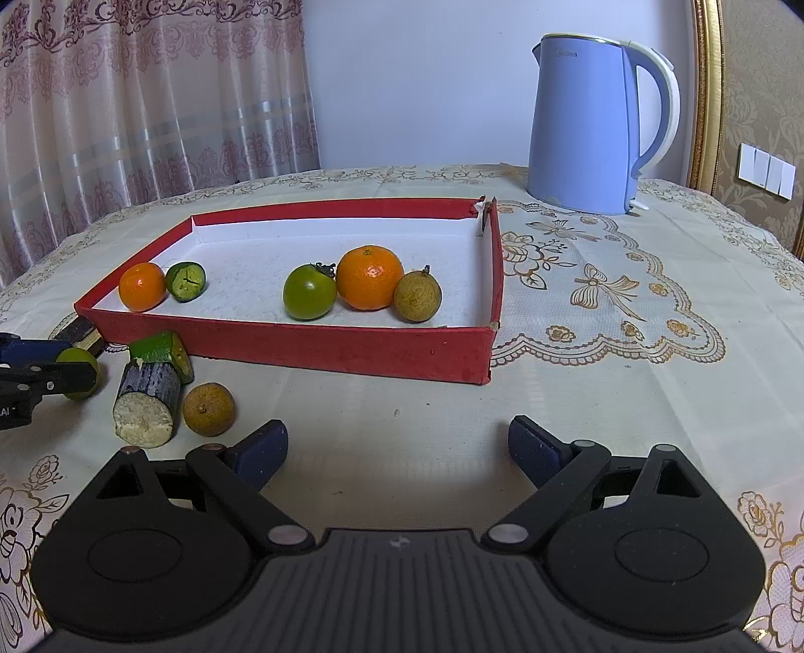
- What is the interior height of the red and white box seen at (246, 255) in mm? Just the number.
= 31
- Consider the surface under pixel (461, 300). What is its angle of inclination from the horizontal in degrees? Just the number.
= 1
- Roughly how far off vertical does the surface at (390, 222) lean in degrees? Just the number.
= 26
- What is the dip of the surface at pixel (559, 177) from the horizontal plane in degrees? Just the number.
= 83
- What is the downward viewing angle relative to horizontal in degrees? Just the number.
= 36
